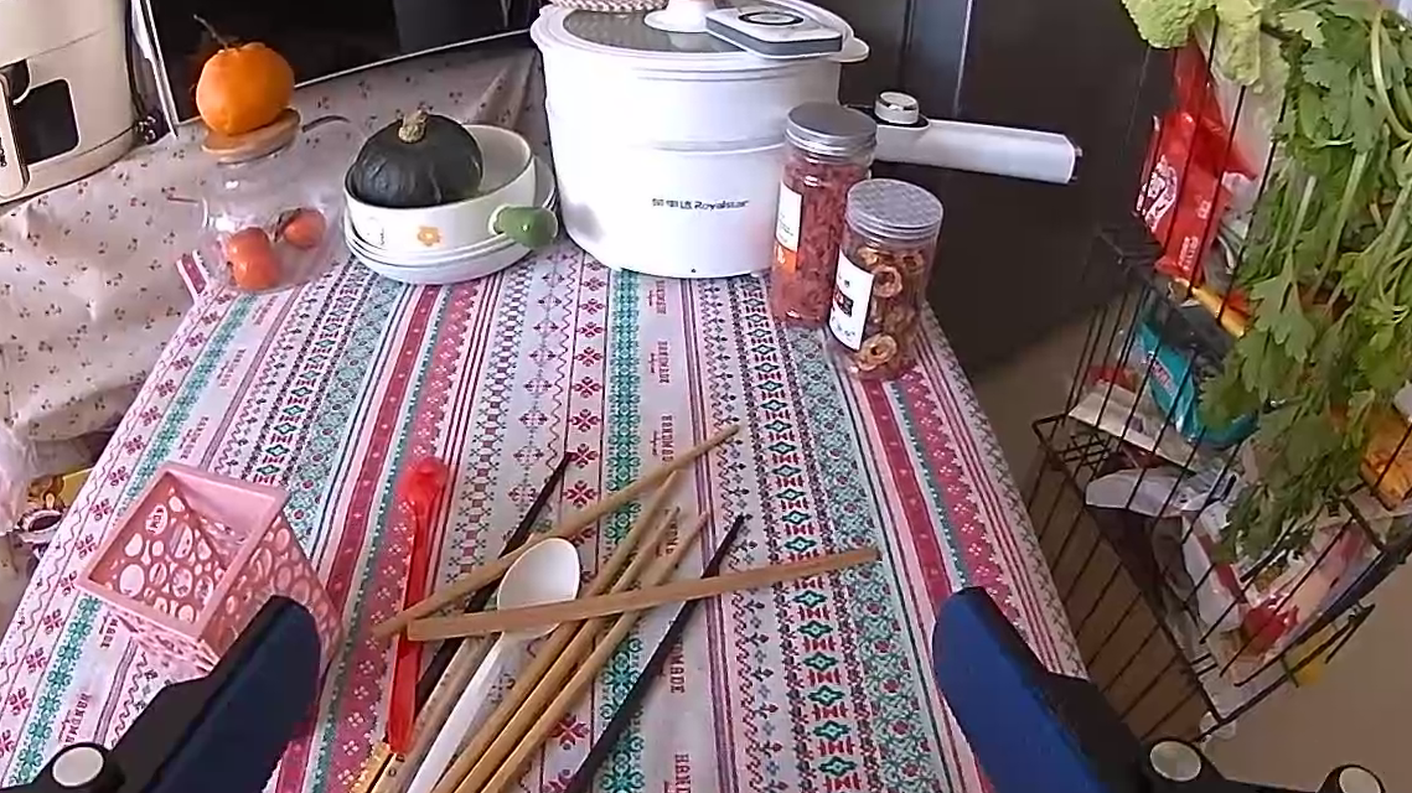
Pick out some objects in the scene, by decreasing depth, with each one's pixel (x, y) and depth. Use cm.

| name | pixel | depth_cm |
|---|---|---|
| white bowl | [510, 175] | 57.4 |
| glass jar | [268, 224] | 56.4 |
| dark green pumpkin | [423, 159] | 53.4 |
| orange pumpkin | [241, 89] | 49.9 |
| glass jar | [831, 145] | 43.5 |
| glass jar | [884, 267] | 43.1 |
| pink plastic basket | [197, 554] | 32.3 |

